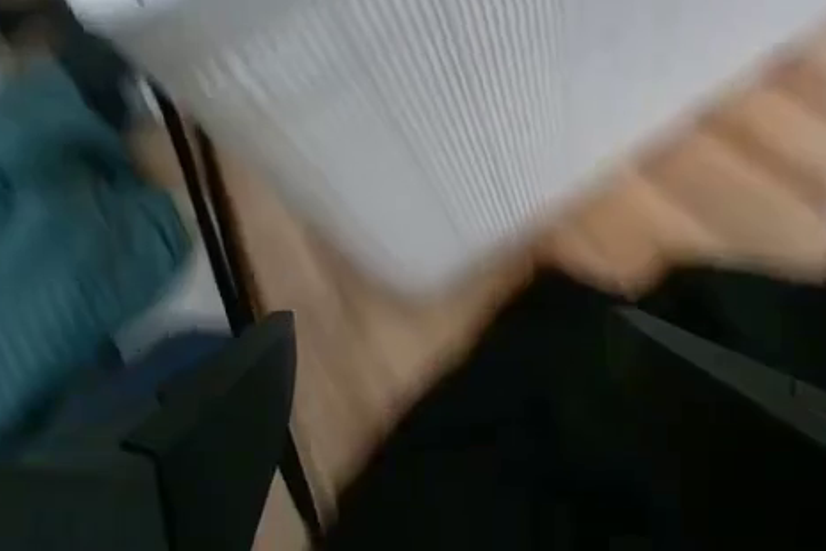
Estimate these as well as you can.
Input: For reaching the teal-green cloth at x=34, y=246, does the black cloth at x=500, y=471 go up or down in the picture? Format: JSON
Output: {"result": "up"}
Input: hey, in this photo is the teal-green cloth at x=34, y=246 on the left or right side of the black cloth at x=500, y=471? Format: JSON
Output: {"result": "left"}
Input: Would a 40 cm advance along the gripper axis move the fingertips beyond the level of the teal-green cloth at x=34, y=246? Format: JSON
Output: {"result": true}
